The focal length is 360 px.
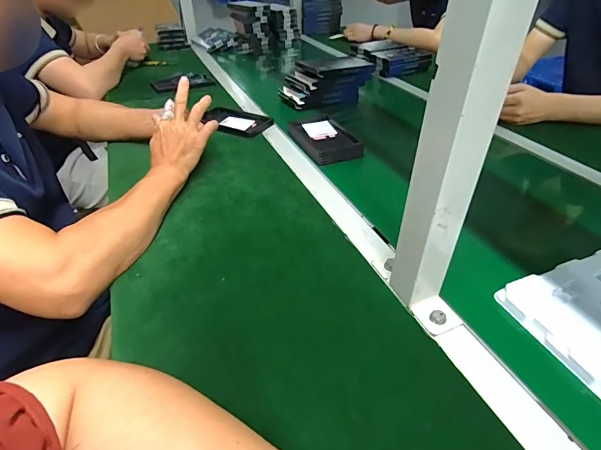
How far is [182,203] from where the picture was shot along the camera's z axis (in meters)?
0.564

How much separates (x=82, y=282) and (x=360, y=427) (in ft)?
1.005

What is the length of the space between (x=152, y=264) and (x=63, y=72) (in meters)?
0.772

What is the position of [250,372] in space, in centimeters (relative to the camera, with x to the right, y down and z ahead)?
(-4.6, 13.6, 33.5)

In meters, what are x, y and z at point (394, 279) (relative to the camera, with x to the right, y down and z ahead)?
(0.107, 0.062, 0.413)

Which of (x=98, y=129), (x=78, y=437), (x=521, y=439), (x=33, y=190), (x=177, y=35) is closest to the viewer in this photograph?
(x=78, y=437)

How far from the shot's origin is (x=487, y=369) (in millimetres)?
343

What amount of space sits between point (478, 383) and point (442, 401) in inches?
1.65

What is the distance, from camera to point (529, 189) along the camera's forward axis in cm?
115.2

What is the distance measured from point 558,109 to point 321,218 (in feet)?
2.076

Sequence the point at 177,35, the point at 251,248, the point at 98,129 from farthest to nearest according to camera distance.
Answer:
1. the point at 177,35
2. the point at 98,129
3. the point at 251,248

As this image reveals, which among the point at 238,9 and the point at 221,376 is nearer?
the point at 221,376

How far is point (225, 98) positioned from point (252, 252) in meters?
0.712

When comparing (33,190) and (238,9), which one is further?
(238,9)

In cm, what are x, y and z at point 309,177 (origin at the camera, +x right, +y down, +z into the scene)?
(1.5, -8.2, 62.7)

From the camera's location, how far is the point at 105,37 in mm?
1290

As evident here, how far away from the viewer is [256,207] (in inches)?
21.69

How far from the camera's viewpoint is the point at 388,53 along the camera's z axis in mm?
1176

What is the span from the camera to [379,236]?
50.3 centimetres

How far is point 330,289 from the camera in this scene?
417mm

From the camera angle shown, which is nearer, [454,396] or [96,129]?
[454,396]

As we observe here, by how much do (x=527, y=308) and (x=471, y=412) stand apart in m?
0.145

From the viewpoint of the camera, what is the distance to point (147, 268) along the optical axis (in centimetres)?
44.3
